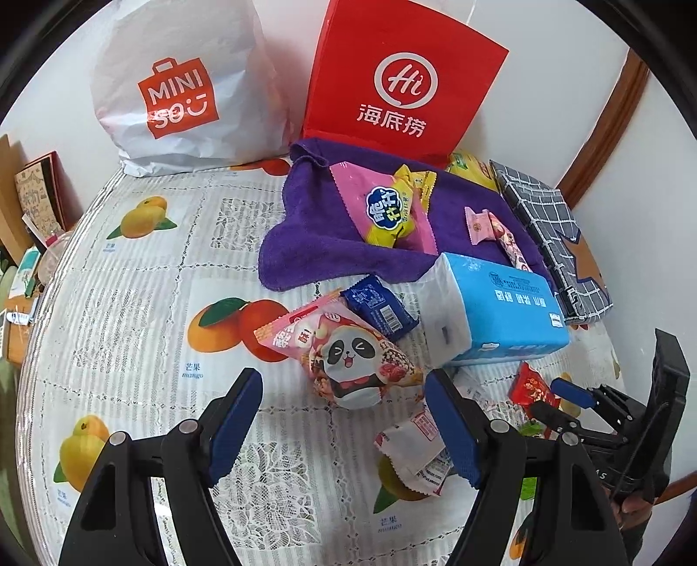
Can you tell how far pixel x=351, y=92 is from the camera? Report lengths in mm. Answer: Around 261 mm.
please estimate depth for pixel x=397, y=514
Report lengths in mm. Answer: Around 137 mm.
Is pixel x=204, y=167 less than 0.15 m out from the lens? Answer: No.
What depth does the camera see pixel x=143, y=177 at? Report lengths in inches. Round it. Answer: Around 10 in.
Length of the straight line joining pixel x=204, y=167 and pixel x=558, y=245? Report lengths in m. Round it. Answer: Around 0.61 m.
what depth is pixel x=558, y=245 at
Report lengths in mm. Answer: Around 391 mm.
